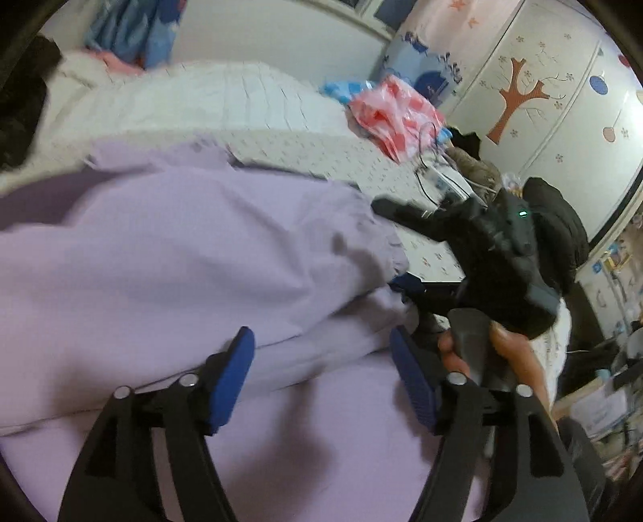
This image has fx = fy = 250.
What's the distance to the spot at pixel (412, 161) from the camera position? Roughly 71.7cm.
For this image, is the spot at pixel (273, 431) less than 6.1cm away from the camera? Nope.
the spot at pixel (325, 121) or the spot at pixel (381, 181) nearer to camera The spot at pixel (381, 181).
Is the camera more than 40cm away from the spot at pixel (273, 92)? Yep.
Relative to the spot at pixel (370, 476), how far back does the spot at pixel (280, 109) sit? Roughly 40.3cm.
